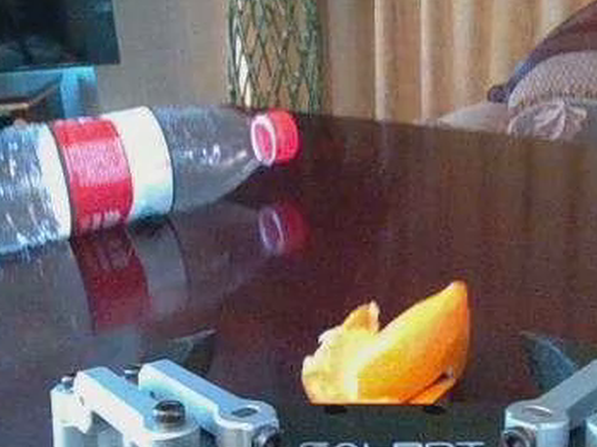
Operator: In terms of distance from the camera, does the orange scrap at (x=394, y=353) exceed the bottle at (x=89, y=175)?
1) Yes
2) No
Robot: 2)
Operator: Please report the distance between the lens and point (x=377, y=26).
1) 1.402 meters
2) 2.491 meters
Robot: 2)
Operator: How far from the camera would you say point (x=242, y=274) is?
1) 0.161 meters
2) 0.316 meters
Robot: 2)
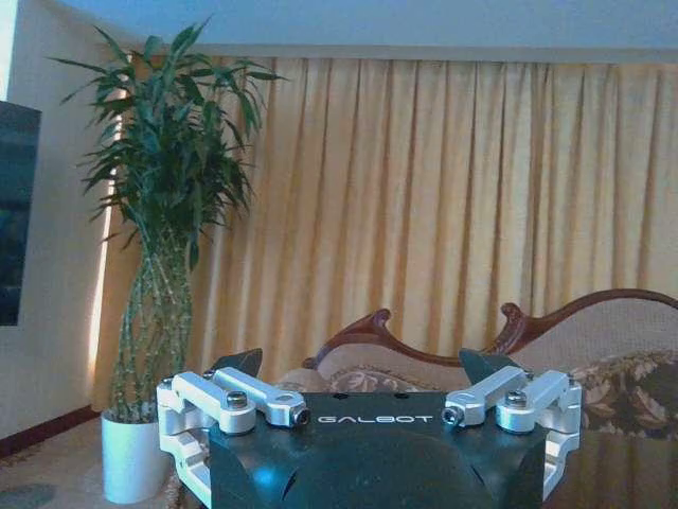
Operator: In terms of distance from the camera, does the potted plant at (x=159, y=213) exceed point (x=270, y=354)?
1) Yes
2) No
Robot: 2)
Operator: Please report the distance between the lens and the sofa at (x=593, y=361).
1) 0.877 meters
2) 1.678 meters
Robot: 2)
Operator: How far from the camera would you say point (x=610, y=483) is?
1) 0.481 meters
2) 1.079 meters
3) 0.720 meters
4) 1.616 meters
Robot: 1)
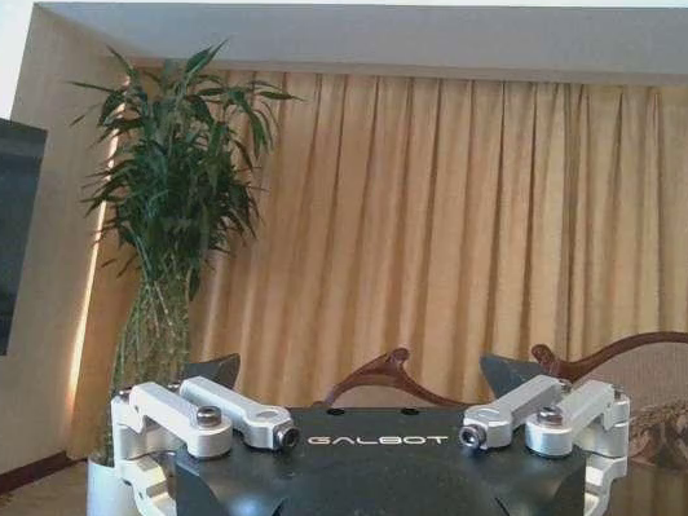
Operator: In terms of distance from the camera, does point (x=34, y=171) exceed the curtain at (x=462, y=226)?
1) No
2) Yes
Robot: 1)
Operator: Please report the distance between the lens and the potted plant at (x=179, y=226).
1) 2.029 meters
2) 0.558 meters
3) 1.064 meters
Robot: 1)
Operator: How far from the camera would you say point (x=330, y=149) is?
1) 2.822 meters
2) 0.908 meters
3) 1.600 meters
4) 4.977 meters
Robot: 1)
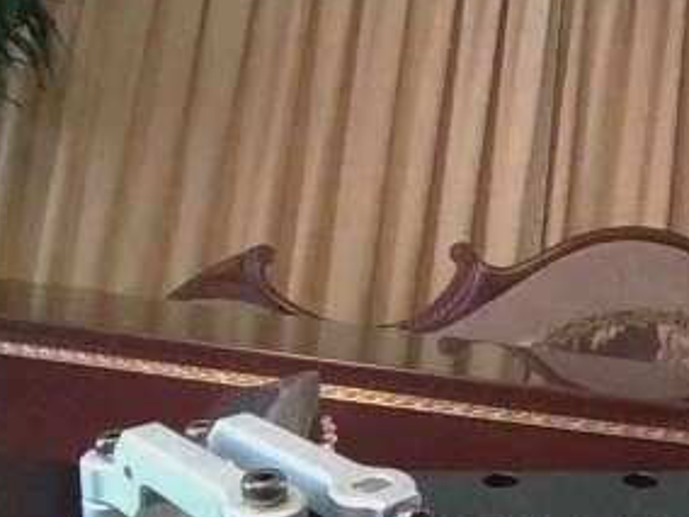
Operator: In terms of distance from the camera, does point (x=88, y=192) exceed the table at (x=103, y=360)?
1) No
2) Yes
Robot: 2)
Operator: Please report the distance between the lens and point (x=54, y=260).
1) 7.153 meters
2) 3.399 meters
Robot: 2)
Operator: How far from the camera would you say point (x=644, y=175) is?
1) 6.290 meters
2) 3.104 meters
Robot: 2)
